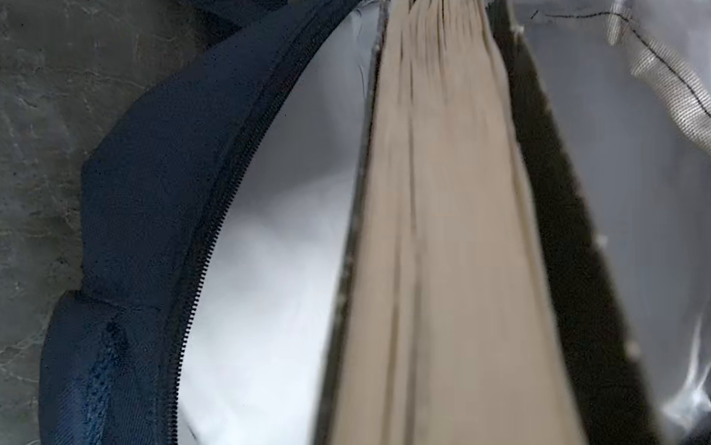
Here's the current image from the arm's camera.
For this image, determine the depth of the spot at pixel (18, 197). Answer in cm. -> ~27.2 cm
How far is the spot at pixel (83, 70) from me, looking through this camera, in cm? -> ~30.3 cm
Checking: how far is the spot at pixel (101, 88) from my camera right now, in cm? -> ~30.7 cm
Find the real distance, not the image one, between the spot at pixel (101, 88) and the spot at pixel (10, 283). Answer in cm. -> ~10.2 cm
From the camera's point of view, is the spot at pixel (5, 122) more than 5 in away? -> Yes
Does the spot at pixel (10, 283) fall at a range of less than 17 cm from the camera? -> No
